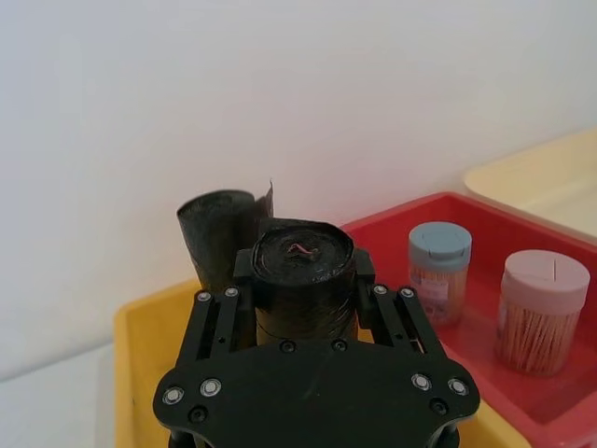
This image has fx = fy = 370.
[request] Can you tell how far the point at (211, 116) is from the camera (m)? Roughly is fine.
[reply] about 0.33 m
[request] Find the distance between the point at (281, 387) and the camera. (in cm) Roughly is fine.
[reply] about 11 cm
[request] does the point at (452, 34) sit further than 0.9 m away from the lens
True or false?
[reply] false
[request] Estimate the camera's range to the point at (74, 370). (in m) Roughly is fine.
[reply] about 0.31 m
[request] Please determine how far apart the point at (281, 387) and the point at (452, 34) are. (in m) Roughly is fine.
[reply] about 0.44 m
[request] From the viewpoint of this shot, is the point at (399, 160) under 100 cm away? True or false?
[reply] true
